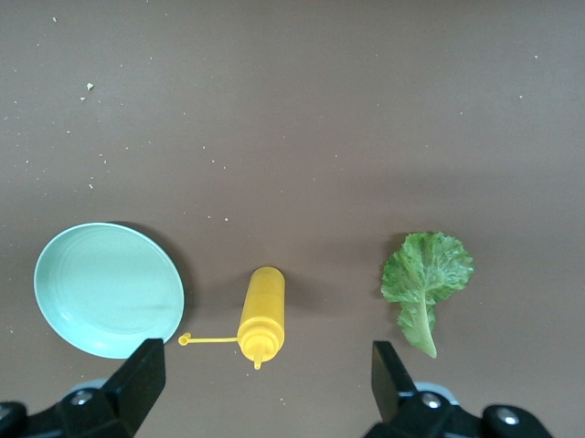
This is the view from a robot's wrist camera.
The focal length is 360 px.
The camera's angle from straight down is 15°.
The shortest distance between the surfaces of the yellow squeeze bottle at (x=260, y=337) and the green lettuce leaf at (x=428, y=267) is 13.0 cm.
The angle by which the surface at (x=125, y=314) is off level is 1°.
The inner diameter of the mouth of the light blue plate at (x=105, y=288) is 18.5 cm.
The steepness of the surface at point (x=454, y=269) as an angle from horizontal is 22°.
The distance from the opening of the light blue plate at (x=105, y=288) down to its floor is 2.1 cm.
